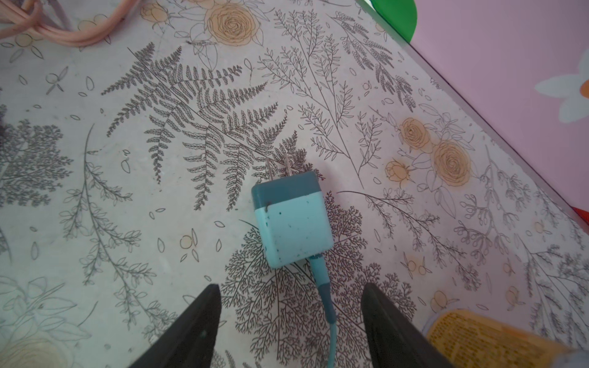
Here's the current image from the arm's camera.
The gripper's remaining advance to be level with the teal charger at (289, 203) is 3.8 centimetres.
